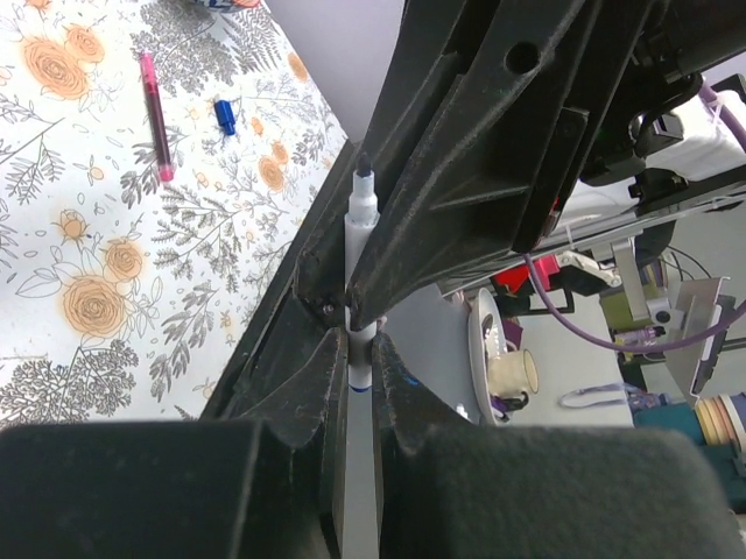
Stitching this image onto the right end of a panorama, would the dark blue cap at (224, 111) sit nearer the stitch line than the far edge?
Yes.
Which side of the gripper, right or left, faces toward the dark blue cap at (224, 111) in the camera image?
Left.
